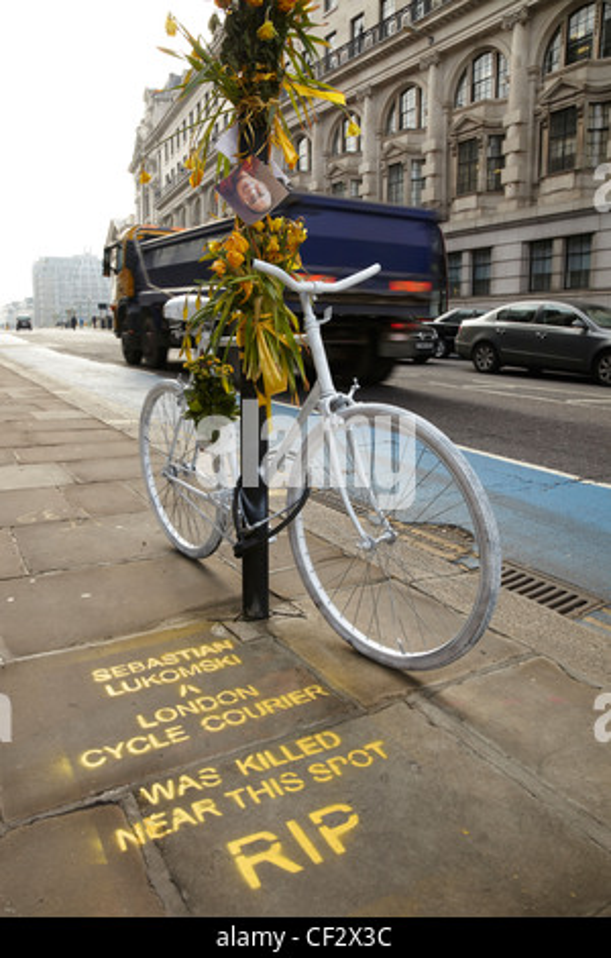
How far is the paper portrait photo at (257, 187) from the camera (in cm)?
264.5
